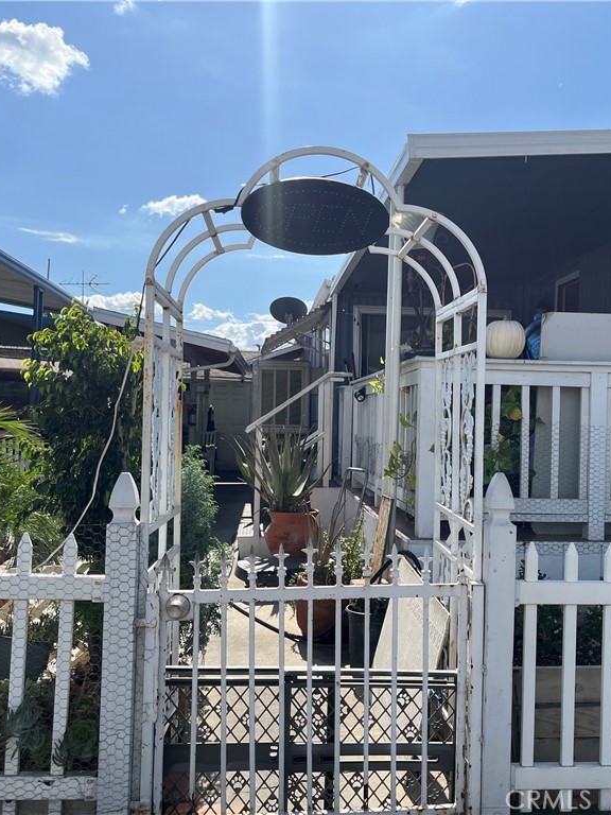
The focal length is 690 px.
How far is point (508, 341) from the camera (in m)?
4.50
